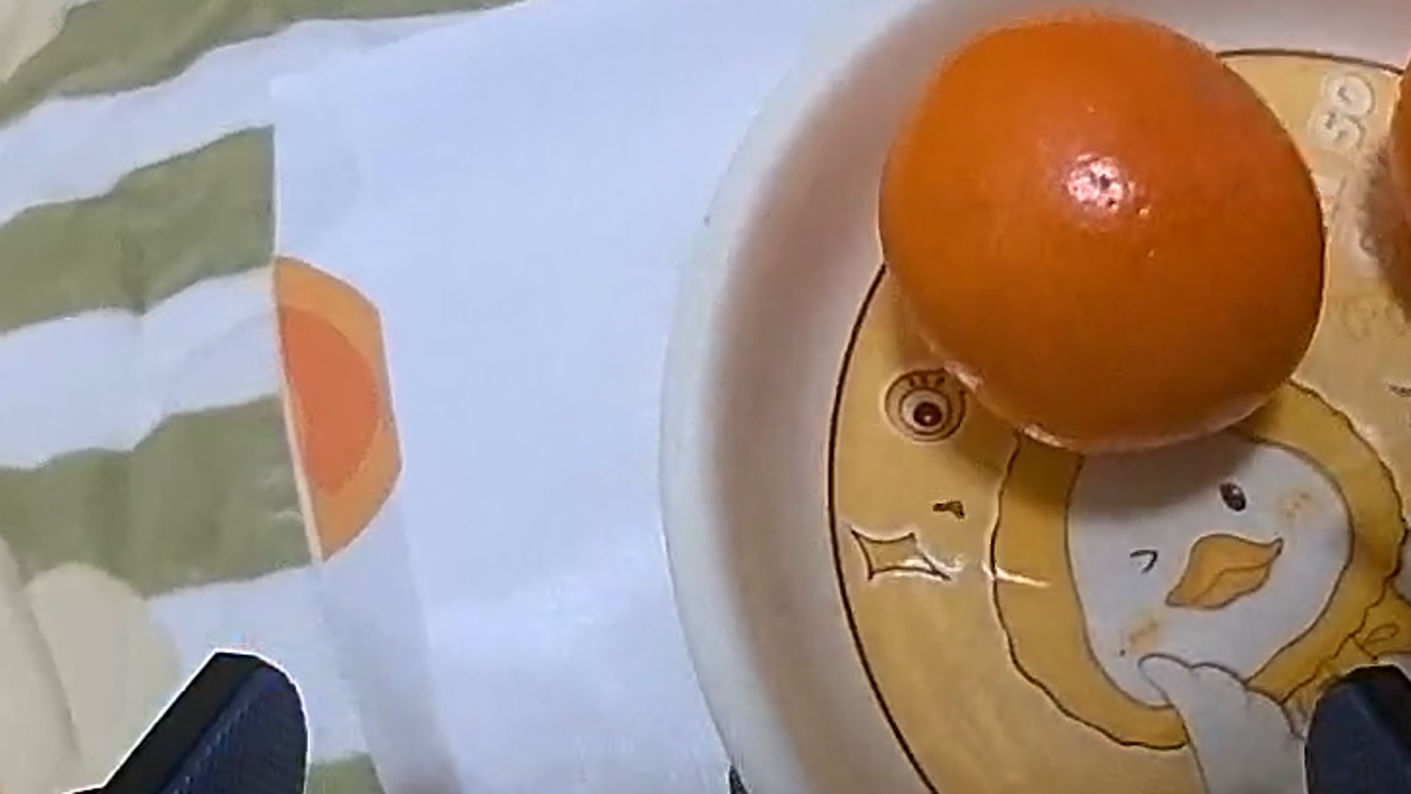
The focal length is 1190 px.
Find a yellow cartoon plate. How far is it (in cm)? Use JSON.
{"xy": [1009, 684], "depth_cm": 15.1}
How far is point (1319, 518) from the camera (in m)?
0.161
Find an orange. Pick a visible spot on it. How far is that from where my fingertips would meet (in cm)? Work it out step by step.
Where the fingertips would meet: at (808, 639), depth ~ 13.1 cm
Orange: at (1106, 229), depth ~ 13.3 cm
Ahead = object depth - fingertip depth = 13.3 - 13.1 = 0.2 cm
Right of the fingertips ~ 3.4 cm
Down from the fingertips ~ -4.6 cm
Straight-line distance = sqrt(ahead**2 + right**2 + down**2) = sqrt(0.2**2 + 3.4**2 + (-4.6)**2) = 5.7 cm
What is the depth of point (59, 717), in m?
0.357
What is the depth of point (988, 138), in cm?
13.9
